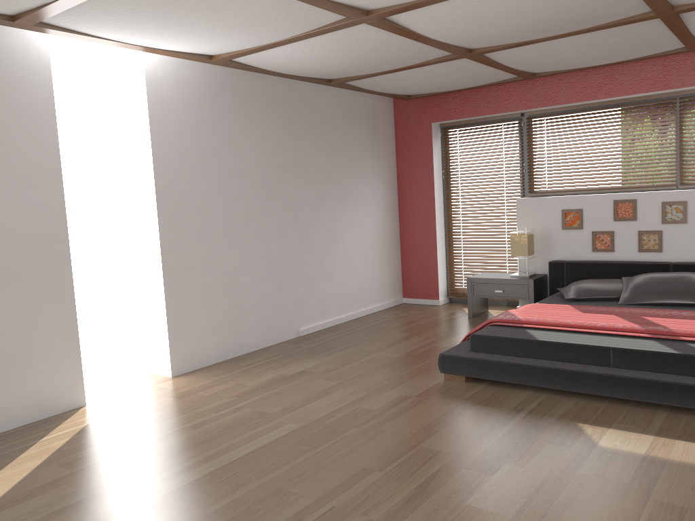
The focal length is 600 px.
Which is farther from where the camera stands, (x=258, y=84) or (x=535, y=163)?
(x=535, y=163)

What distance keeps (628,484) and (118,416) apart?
116 inches

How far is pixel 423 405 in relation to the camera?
12.2ft

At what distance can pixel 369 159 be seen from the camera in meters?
6.73

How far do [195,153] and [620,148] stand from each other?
4053 mm

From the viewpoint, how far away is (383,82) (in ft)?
18.3

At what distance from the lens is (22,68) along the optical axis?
3.73 metres

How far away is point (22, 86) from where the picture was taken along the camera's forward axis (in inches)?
147

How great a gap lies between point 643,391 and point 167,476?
2.61 meters

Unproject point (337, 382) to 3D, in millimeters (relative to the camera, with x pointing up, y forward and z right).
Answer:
(-868, 4267, -70)

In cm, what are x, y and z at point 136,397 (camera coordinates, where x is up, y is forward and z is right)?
(-96, 421, -147)

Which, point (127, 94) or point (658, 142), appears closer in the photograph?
point (127, 94)

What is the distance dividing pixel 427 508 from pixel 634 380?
1.65 metres

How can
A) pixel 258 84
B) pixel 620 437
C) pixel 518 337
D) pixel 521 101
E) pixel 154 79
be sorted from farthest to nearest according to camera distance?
pixel 521 101, pixel 258 84, pixel 154 79, pixel 518 337, pixel 620 437

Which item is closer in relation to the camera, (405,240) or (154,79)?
(154,79)

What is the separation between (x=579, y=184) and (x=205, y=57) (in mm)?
3920

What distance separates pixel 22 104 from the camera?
3.73 meters

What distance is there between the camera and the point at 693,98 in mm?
5489

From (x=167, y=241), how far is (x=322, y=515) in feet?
9.01

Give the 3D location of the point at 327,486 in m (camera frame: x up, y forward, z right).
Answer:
(-1.02, 2.73, -0.09)

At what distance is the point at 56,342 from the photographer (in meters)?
3.93

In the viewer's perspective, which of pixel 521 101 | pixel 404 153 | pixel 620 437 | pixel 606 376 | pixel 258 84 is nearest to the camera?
pixel 620 437

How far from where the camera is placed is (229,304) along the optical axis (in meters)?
5.12
